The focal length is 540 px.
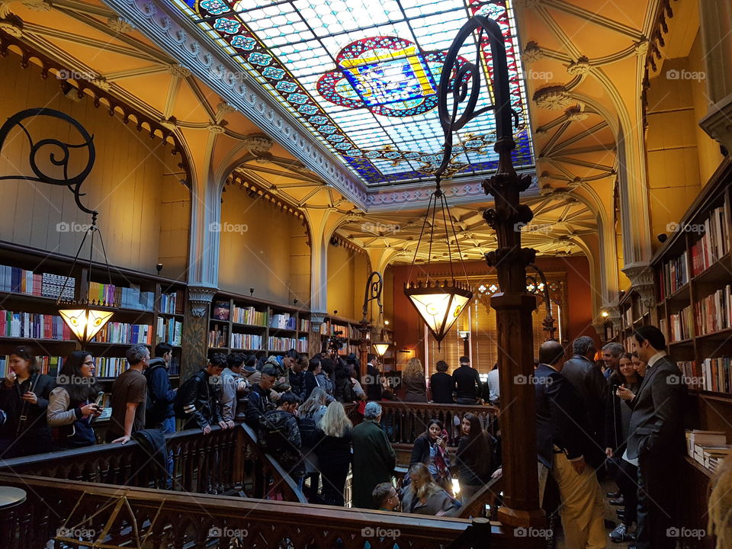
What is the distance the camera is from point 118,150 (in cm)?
782

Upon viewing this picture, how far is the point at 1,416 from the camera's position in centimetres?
365

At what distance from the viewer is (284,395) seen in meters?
5.18

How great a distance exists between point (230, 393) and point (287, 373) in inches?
70.2

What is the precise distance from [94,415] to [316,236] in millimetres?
8314

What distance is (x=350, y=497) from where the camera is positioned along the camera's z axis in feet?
27.2

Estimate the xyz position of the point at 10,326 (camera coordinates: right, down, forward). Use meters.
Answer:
(-3.66, 0.54, 5.50)

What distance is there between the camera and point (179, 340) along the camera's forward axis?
26.6 ft

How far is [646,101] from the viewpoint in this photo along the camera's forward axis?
643 centimetres

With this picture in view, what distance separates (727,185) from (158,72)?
6.10m

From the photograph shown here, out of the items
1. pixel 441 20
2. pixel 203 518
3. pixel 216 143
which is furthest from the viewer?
pixel 216 143

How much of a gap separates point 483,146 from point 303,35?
4.62m

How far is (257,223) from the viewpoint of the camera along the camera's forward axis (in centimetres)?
1132

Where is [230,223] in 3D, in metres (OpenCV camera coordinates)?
(-2.61, -0.99, 10.34)

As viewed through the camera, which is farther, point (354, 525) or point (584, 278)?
point (584, 278)

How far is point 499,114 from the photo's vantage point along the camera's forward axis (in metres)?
2.46

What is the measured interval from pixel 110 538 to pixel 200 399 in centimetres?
182

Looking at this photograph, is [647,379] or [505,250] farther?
[647,379]

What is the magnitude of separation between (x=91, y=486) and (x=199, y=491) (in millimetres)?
1973

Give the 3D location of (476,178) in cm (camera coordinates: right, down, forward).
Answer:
(240, -209, 1166)

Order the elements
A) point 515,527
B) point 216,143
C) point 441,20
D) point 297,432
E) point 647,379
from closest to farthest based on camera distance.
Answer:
point 515,527 < point 647,379 < point 297,432 < point 441,20 < point 216,143

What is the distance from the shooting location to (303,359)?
7.61 metres

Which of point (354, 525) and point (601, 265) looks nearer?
point (354, 525)
